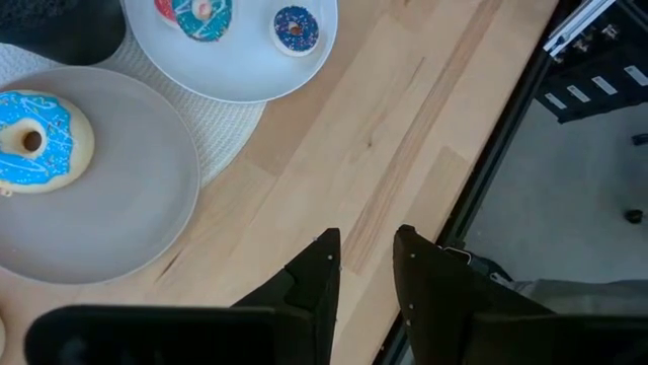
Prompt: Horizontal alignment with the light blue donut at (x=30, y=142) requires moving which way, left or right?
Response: Left

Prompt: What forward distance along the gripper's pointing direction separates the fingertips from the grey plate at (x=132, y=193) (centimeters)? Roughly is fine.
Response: Roughly 18 cm

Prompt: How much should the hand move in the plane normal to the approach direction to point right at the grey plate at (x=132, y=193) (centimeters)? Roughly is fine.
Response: Left 19 cm, down 5 cm

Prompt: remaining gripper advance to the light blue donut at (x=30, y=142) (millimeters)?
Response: Roughly 165 mm

